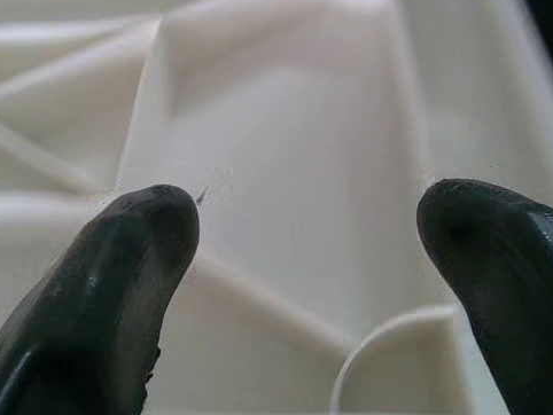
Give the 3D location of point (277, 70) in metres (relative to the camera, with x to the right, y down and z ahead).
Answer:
(0.000, -0.057, 0.191)

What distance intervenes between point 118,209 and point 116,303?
0.02 meters

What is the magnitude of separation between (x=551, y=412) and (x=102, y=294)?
62 mm

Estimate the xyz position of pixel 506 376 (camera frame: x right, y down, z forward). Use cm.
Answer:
(3.6, 2.6, 7.4)

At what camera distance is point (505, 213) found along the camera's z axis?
0.241ft

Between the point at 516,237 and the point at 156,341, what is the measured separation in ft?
0.20

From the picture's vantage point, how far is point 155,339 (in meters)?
0.08

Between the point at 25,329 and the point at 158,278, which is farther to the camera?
the point at 158,278

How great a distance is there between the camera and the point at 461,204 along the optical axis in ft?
0.28

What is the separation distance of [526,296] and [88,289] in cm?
6.0

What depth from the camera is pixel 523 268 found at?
0.07m

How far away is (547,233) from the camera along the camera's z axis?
0.219ft

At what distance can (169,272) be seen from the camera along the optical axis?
8.8cm

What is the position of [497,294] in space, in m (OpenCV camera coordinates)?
(0.035, 0.014, 0.075)

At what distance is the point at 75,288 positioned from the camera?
0.200 ft

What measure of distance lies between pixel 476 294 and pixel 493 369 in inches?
0.49

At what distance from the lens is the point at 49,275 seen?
0.07 m

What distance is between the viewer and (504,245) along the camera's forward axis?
0.07 m

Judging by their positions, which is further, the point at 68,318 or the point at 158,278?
the point at 158,278
